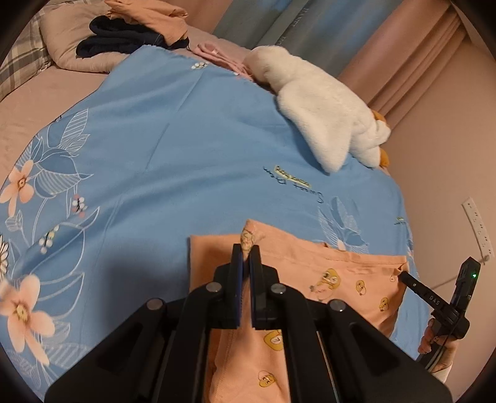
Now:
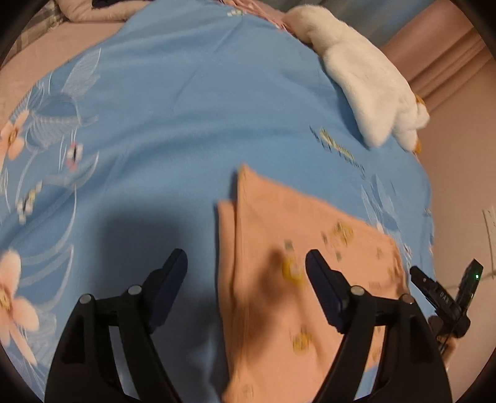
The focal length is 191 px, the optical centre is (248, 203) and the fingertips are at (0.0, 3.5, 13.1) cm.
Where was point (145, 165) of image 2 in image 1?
[132, 213]
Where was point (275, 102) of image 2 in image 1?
[231, 149]
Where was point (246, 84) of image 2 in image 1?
[207, 135]
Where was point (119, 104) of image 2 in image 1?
[108, 162]
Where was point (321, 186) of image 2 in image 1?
[273, 217]
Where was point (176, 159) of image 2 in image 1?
[154, 207]
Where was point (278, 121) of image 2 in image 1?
[233, 167]
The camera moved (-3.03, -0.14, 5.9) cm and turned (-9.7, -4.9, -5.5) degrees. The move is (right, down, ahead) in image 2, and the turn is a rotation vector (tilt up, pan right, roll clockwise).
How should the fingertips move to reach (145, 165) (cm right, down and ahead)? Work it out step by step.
In image 1: (132, 213)
Lens distortion: too large to triangulate
Depth by eye ≈ 13.9 cm
Right of the camera ≈ -8.5 cm
Down from the camera ≈ -3.1 cm
Offset = (right, down, depth) - fingertips = (-8.5, -3.1, 13.9) - (0.0, 3.5, 13.1) = (-8.5, -6.6, 0.8) cm
Between the fingers? no
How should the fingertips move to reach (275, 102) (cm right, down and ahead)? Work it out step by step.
In image 1: (231, 149)
Lens distortion: too large to triangulate
Depth by eye ≈ 26.3 cm
Right of the camera ≈ 4.1 cm
Down from the camera ≈ -15.6 cm
Offset = (right, down, depth) - fingertips = (4.1, -15.6, 26.3) - (0.0, 3.5, 13.1) = (4.1, -19.1, 13.2) cm
Between the fingers? no
